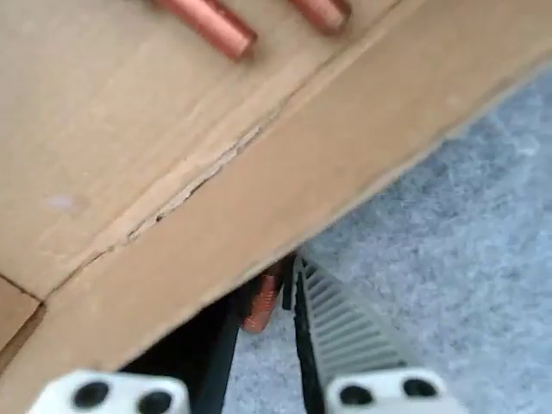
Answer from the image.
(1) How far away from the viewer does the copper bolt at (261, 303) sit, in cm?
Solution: 11.5 centimeters
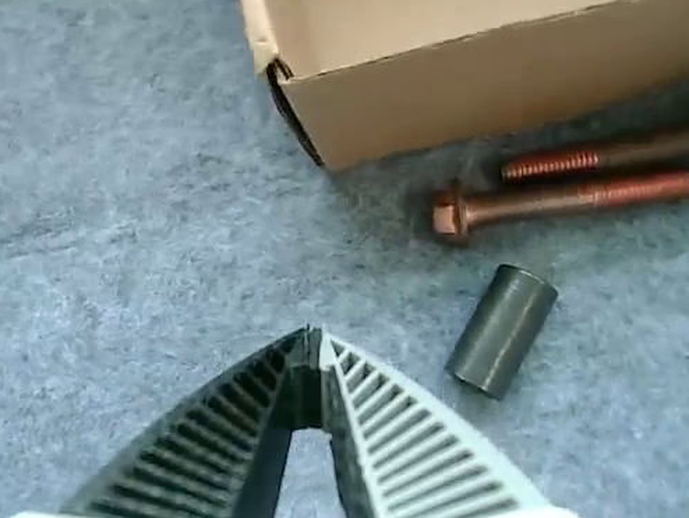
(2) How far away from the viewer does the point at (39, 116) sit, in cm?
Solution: 22.4 centimeters
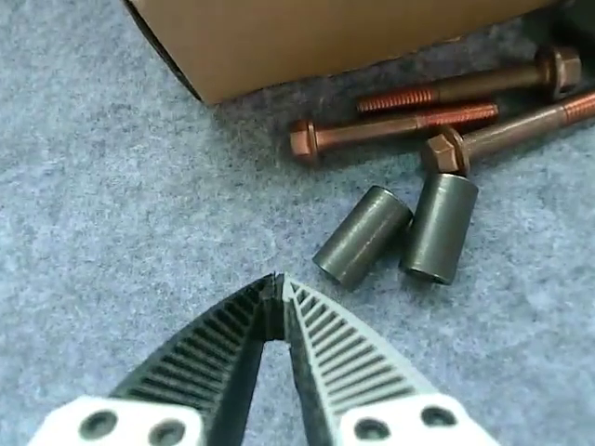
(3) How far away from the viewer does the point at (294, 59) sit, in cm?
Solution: 14.3 centimeters
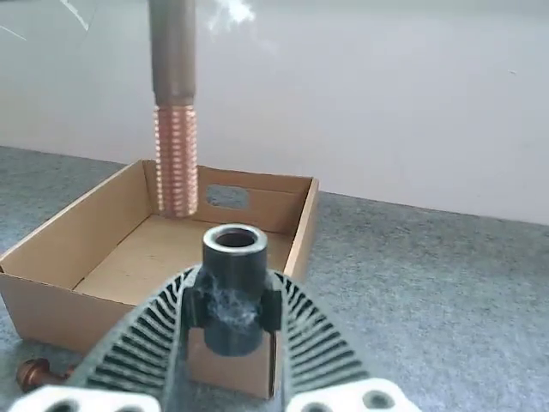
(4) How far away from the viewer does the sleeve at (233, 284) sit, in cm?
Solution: 10.5 centimeters
